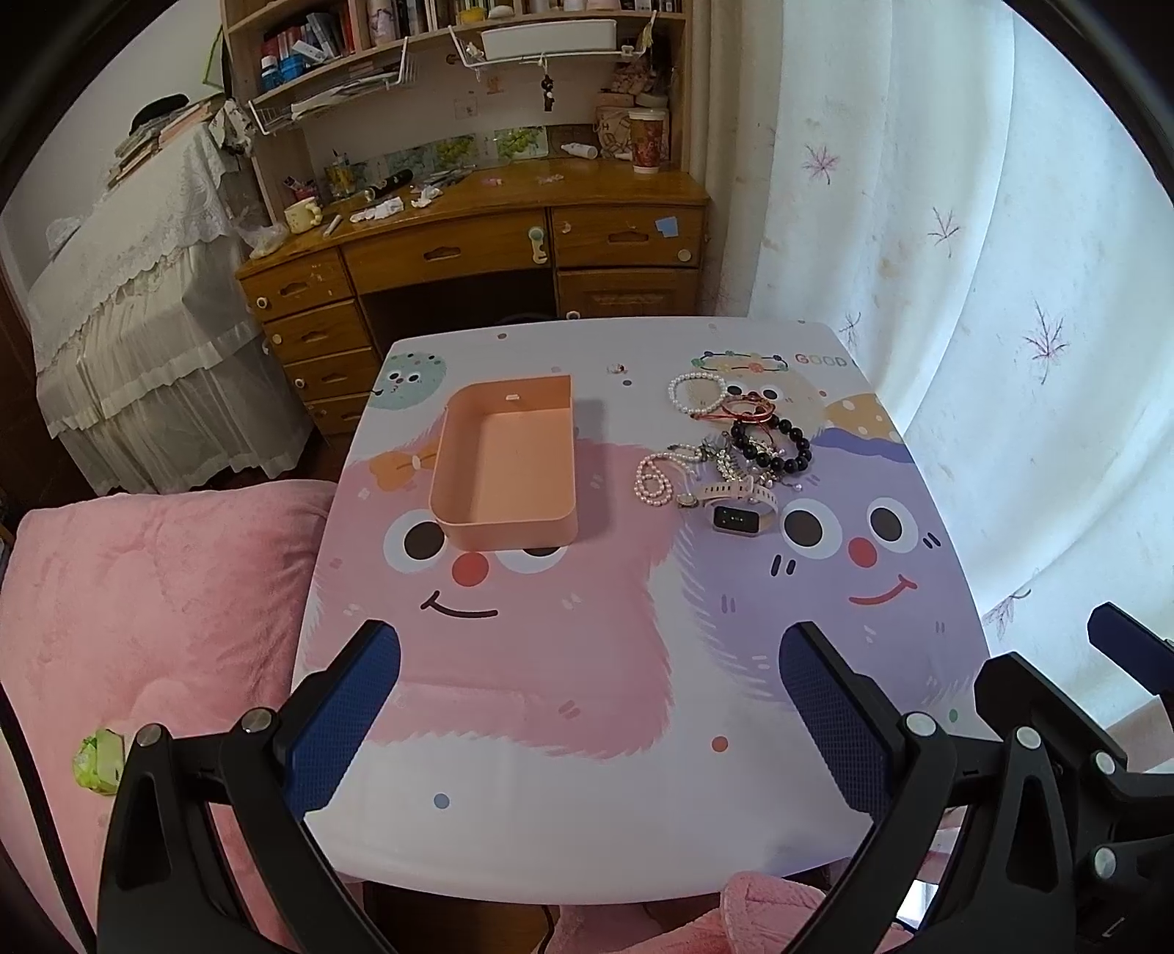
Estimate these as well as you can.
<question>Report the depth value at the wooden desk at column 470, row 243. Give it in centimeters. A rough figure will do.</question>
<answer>86 centimeters</answer>
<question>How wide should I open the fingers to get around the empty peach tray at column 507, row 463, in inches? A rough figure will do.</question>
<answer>5 inches</answer>
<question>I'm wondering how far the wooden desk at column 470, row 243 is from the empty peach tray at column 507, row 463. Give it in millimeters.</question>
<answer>686 millimeters</answer>
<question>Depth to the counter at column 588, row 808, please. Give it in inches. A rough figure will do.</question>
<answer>11 inches</answer>
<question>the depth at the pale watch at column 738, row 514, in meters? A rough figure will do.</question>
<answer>0.40 meters</answer>
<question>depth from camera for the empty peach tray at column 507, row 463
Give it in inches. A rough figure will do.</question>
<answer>18 inches</answer>
